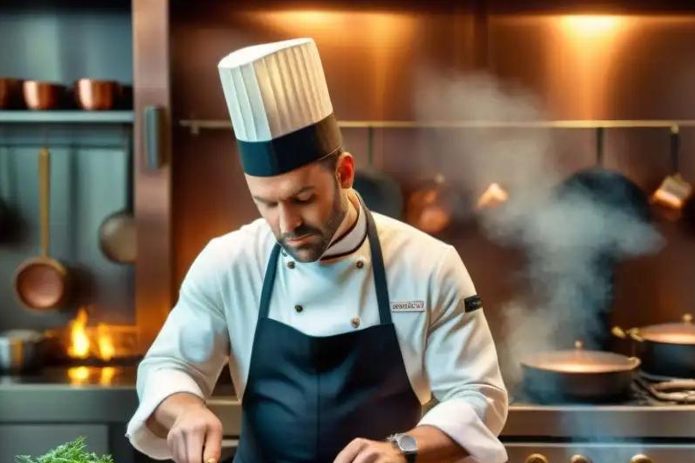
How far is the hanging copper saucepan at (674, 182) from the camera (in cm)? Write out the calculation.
Endpoints: (678, 127), (655, 209)
Physical span ≈ 30.8 cm
Span in pixels = sqrt((678 - 655)^2 + (209 - 127)^2) = 85 px
Focal length ≈ 1110 px
Depth = focal length * physical span / span in pixels = 1110 * 30.8 / 85 = 402.2 cm
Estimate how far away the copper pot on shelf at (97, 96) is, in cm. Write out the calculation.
Endpoints: (74, 92), (120, 92)
Physical span ≈ 15.6 cm
Span in pixels = 120 - 74 = 46 px
Depth = focal length * physical span / span in pixels = 1110 * 15.6 / 46 = 376.4 cm
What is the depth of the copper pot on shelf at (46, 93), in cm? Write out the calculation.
Endpoints: (22, 93), (64, 93)
Physical span ≈ 14.4 cm
Span in pixels = 64 - 22 = 42 px
Depth = focal length * physical span / span in pixels = 1110 * 14.4 / 42 = 380.6 cm
